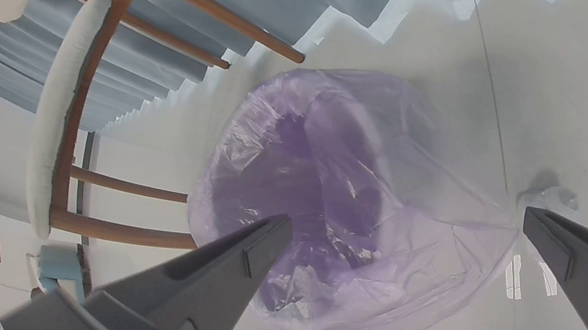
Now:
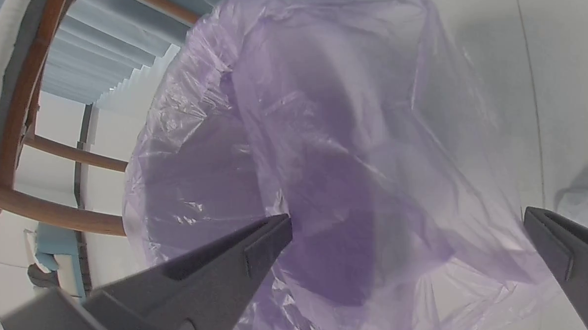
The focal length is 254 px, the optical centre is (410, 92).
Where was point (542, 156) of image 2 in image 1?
[505, 167]
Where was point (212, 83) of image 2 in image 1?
[269, 126]
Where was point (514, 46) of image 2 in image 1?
[481, 83]
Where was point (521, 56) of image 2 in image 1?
[487, 90]
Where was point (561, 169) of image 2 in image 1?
[521, 177]
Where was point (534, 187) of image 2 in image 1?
[501, 192]
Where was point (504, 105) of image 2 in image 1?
[474, 129]
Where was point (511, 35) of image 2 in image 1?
[479, 73]
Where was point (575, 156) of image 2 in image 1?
[531, 166]
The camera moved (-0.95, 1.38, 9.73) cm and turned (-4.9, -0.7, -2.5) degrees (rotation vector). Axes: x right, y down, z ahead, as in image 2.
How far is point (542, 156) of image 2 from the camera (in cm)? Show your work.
In image 1: (505, 167)
Lens distortion: too large to triangulate
Depth ≈ 27.0 cm
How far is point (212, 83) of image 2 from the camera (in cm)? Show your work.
In image 1: (269, 126)
Lens distortion: too large to triangulate
Depth ≈ 14.1 cm
